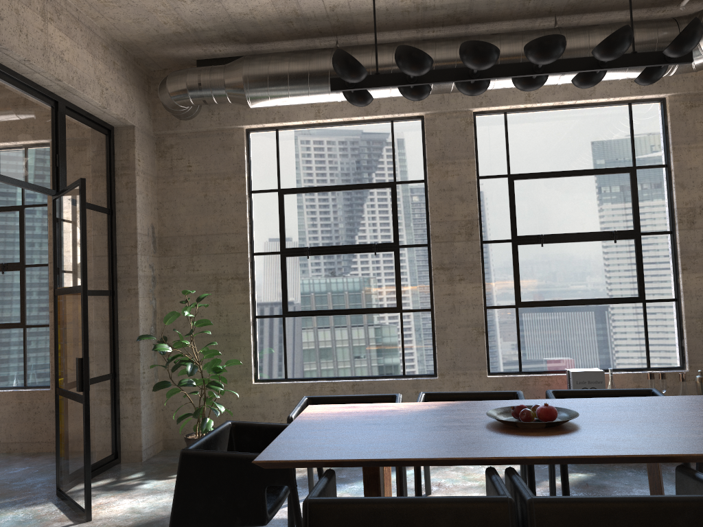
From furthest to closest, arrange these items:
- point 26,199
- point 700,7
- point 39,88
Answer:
1. point 26,199
2. point 700,7
3. point 39,88

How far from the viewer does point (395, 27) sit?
5.42 metres

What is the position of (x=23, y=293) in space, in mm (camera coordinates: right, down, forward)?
(-3389, 309, 6295)

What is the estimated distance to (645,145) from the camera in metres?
5.71

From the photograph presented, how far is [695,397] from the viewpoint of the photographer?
346 centimetres

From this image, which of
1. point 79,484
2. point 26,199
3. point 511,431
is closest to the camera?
point 511,431

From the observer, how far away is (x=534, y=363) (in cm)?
571

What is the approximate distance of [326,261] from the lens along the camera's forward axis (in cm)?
598

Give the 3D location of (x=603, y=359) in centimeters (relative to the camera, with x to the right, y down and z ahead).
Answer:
(233, 89, 565)

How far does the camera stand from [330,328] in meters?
5.94

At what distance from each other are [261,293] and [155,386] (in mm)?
1321

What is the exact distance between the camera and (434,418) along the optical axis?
3.18 metres

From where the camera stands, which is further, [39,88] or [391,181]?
[391,181]

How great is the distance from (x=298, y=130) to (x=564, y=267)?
114 inches

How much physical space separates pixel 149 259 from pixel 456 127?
3225mm

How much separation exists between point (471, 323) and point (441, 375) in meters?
0.57

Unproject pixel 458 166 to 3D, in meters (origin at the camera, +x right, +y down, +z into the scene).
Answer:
(1.02, -0.93, 5.82)

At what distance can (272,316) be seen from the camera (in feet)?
19.7

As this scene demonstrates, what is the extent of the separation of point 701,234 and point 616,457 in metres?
4.01

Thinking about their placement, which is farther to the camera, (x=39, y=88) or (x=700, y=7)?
(x=700, y=7)

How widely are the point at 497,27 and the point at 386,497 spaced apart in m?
4.69

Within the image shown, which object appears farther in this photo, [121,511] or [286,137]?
[286,137]

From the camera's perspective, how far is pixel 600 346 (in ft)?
18.6
